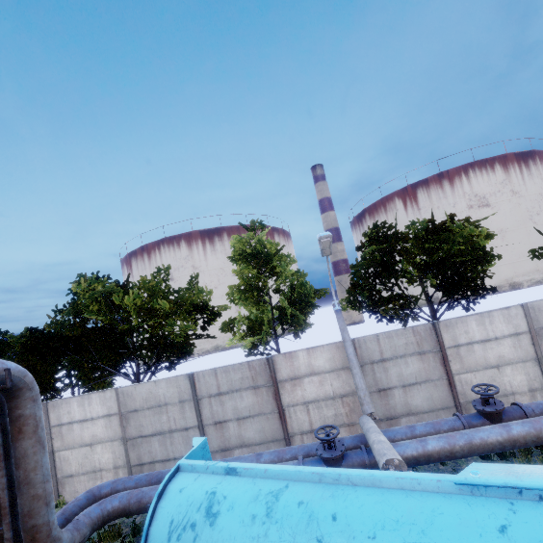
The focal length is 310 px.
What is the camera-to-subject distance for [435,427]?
814 centimetres

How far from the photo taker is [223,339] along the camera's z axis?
7398cm

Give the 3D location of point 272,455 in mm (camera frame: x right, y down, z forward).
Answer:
(36, 5248, 8483)

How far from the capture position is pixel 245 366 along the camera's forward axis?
10.7 metres

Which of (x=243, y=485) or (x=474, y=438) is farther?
(x=474, y=438)

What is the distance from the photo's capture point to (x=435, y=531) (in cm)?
294

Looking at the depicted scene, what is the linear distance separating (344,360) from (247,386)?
3.49 metres

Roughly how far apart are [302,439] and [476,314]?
7.26 metres

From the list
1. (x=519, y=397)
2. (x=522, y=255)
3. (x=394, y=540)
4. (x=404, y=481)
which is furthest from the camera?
(x=522, y=255)

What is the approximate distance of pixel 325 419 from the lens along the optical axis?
10.3m

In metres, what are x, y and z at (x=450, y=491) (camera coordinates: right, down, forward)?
(1.96, 2.43, 3.27)

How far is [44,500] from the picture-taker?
20.5 ft

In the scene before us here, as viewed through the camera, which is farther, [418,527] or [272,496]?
[272,496]

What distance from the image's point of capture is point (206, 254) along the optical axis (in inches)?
3042

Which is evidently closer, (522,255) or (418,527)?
(418,527)

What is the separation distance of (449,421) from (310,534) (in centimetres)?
662

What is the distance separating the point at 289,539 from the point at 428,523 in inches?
62.3

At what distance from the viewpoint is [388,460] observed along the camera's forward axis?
6070 millimetres

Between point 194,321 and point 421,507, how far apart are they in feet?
45.0

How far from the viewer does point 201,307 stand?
50.5 feet

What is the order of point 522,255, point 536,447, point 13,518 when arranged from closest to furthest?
point 13,518 < point 536,447 < point 522,255

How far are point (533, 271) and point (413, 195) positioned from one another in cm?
3096

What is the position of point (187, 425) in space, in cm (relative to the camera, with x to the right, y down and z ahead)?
(-300, 548, 1069)
